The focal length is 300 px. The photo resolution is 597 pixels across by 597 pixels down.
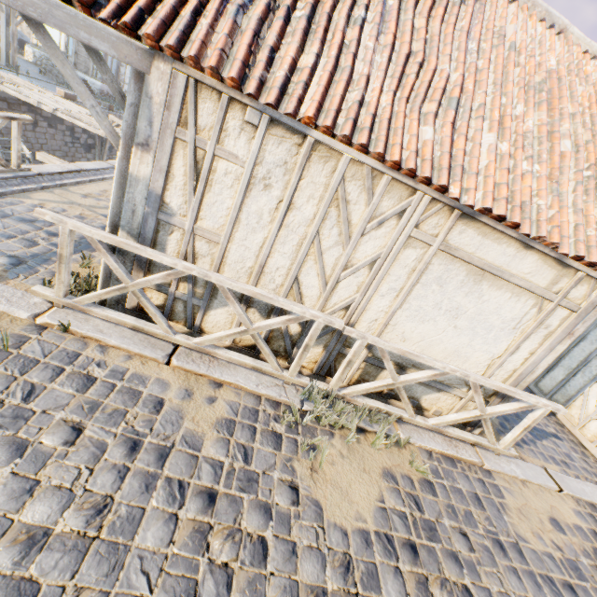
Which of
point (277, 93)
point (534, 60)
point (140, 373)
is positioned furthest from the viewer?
point (534, 60)

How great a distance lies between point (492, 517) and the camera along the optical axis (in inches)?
142

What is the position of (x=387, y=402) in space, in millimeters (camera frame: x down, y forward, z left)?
(1573, 4516, -1348)

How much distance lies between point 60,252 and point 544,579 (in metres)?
6.22

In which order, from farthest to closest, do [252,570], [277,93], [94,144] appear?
[94,144], [277,93], [252,570]

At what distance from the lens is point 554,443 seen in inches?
228

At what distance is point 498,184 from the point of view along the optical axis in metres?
3.33

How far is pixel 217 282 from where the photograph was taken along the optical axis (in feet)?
10.9

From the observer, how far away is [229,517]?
2.45 meters

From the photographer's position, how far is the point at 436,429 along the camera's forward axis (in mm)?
4336

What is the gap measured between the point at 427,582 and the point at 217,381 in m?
2.79

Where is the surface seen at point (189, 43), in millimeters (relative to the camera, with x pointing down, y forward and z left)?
(-2279, 2666, 971)

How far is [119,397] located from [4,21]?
24109 mm

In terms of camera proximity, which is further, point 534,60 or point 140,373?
point 534,60

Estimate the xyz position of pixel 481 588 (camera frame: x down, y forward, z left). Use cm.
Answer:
(273, 281, -173)

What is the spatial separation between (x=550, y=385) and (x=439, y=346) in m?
5.44

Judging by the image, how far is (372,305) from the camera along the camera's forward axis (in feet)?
12.6

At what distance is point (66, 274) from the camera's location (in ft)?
10.9

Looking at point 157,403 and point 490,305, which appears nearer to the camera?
point 157,403

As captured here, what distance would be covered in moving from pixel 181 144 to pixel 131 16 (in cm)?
98

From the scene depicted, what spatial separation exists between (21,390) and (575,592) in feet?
19.3

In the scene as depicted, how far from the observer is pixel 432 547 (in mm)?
2957

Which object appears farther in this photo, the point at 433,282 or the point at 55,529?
the point at 433,282
